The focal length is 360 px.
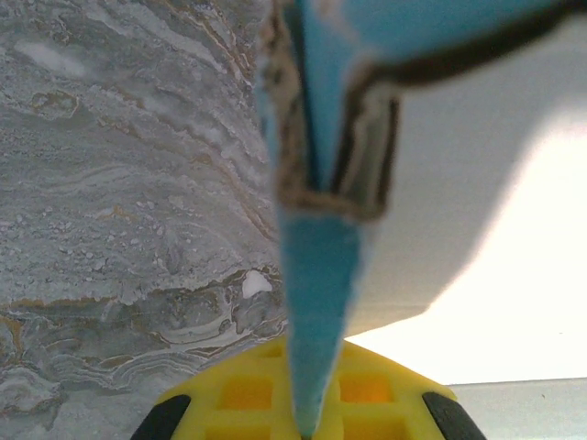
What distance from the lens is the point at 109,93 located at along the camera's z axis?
0.702ft

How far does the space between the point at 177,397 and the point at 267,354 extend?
0.86 inches

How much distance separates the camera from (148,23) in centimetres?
22.8

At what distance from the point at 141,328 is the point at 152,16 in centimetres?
19.6

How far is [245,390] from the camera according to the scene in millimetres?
72

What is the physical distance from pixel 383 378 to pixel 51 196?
20.2cm

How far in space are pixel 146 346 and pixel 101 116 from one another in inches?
5.46

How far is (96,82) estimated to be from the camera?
0.692 ft

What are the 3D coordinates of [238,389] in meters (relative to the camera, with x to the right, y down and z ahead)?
(-0.012, 0.034, 0.071)

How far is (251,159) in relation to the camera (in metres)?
0.255

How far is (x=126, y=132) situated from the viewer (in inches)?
8.53

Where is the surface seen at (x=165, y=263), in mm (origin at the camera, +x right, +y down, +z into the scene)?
(-82, 26, 221)

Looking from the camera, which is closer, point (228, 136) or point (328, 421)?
point (328, 421)

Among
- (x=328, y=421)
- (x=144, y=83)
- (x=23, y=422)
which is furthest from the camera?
(x=144, y=83)

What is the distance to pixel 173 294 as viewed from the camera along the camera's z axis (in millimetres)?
222

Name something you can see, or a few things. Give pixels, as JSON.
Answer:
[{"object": "paper box", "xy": [322, 266]}]

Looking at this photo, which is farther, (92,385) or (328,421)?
(92,385)

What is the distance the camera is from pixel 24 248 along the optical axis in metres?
0.188
